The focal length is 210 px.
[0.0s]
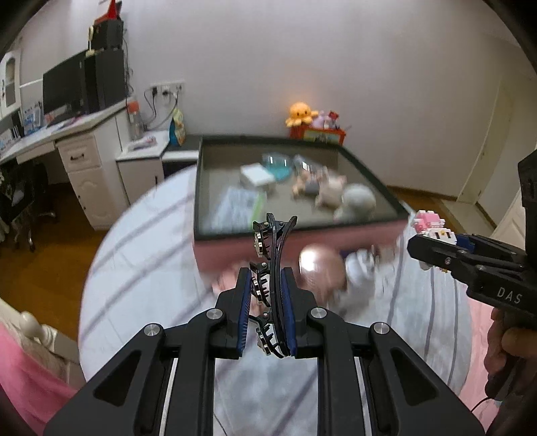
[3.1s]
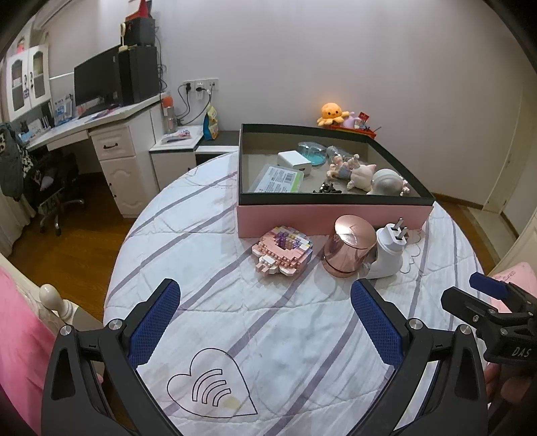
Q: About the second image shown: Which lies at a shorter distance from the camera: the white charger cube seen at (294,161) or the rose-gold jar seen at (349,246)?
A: the rose-gold jar
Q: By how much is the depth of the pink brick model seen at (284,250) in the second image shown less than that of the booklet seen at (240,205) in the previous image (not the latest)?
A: 1.9 in
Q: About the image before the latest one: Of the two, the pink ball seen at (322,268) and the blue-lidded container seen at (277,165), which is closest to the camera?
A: the pink ball
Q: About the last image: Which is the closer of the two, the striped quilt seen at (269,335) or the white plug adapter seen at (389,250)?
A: the striped quilt
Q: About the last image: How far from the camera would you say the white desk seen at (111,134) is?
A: 31.9 in
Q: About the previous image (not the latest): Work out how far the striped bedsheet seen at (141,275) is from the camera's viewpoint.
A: 7.6 in
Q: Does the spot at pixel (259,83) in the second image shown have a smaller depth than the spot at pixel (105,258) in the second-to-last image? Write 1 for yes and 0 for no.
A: 0
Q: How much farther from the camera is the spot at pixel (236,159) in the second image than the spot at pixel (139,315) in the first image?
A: 8.5 in
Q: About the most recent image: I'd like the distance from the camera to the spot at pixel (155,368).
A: 4.7 in
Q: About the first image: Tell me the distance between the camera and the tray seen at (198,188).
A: 9.3 in
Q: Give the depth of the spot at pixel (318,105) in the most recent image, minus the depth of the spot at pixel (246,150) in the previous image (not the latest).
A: 33.9 in
